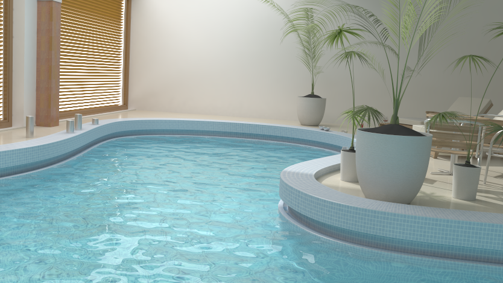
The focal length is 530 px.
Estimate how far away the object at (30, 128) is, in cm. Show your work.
Opposite edges: (30, 115), (29, 137)
Real size ~ 33.1 cm
Apparent size = sqrt((30 - 29)**2 + (137 - 115)**2) = 22 px
Depth = focal length * real size / apparent size = 530 * 33.1 / 22 = 797.4 cm
